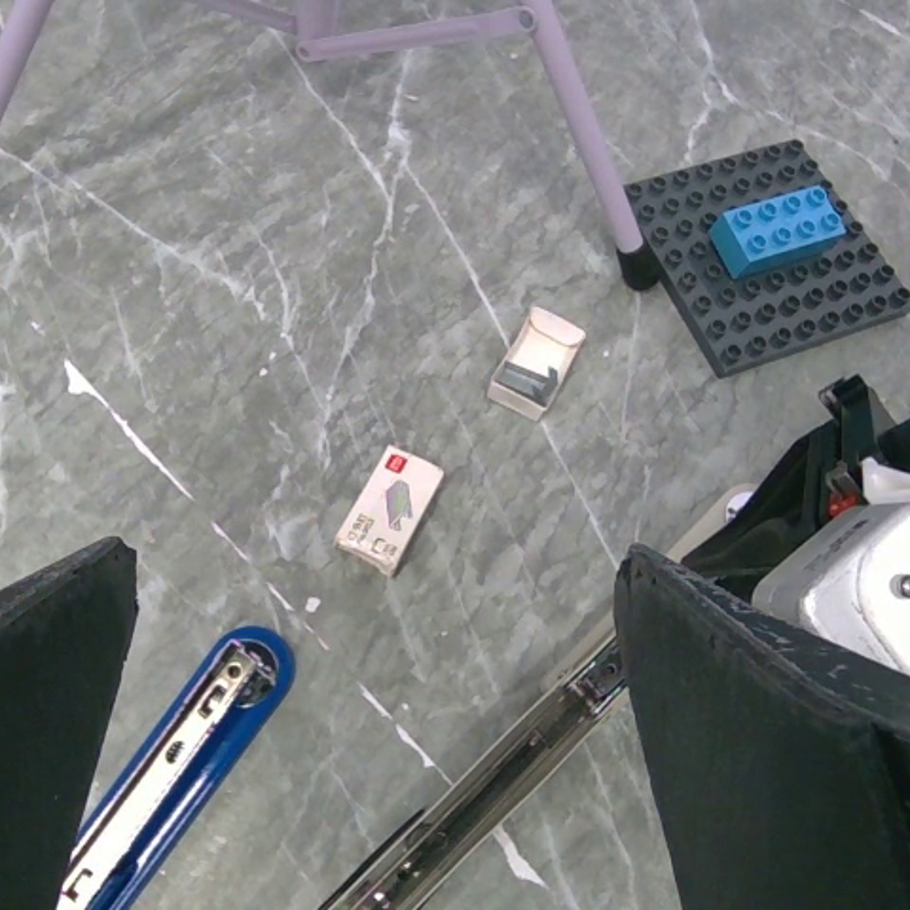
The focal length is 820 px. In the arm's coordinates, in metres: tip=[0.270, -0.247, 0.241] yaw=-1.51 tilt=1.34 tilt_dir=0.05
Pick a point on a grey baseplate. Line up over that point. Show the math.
Grey baseplate: pixel (759, 317)
Where the gripper would land: (349, 731)
Gap right in the picture ≈ 0.211 m
Gap up in the picture ≈ 0.217 m
Picture right, in the arm's axes = (cos(yaw), sin(yaw)) = (cos(-1.51), sin(-1.51)) = (0.061, -0.998)
Picture up, in the arm's axes = (-sin(yaw), cos(yaw)) = (0.998, 0.061)
Move = gap right × picture right + gap up × picture up = 0.211 × (0.061, -0.998) + 0.217 × (0.998, 0.061) = (0.229, -0.197) m
Target = tip + move = (0.270, -0.247) + (0.229, -0.197) = (0.499, -0.444) m
Distance to move = √(0.229² + (-0.197)²) = 0.302 m
Lined up already (within 0.02 m)? 0.302 ≥ 0.02, so no
